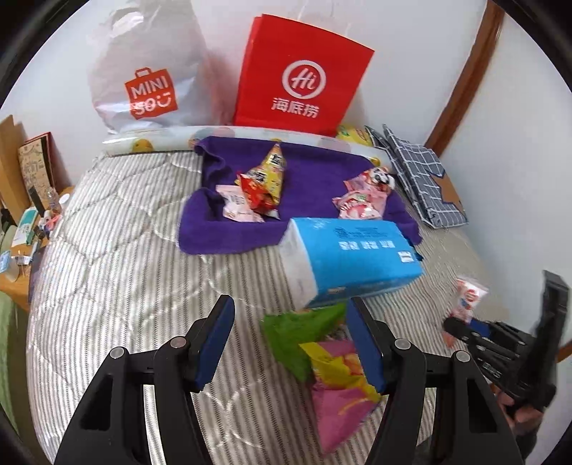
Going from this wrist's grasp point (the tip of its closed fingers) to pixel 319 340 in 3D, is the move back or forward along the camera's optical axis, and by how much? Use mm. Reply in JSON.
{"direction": "forward", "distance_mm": 32}

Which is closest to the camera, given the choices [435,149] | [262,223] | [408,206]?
[262,223]

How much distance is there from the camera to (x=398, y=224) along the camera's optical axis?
0.313 m

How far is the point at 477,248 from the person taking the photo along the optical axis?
1.714 feet

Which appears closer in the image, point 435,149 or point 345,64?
point 345,64

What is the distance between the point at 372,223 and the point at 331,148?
233 millimetres

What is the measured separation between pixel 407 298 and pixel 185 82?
479mm

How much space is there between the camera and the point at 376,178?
1.129ft

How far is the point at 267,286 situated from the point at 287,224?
0.071m

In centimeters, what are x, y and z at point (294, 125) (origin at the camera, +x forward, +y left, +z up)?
(41.4, -0.8, 24.7)

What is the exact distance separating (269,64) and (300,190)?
248 mm

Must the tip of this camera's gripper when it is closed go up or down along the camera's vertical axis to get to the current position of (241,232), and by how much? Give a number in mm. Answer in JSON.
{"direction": "up", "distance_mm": 47}

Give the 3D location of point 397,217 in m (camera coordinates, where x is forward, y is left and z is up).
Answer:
(0.355, -0.188, 0.047)

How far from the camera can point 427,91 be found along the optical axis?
483mm

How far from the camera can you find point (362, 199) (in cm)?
32.0

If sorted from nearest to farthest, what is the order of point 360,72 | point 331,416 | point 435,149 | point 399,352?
point 399,352, point 331,416, point 360,72, point 435,149

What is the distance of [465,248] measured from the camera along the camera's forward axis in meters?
0.430

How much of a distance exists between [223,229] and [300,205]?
0.141 meters

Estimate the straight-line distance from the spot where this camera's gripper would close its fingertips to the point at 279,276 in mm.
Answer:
114

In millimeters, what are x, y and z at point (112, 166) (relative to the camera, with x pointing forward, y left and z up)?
(271, 309, 134)

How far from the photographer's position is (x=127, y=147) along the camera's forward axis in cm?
27.9

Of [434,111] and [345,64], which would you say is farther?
[434,111]

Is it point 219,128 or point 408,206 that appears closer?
point 219,128

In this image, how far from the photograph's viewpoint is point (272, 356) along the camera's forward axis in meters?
0.185

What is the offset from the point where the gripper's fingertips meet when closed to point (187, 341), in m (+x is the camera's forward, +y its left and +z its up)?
(-0.059, 0.039, -0.002)

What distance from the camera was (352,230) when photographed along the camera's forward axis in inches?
9.17

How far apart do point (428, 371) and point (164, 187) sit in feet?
1.142
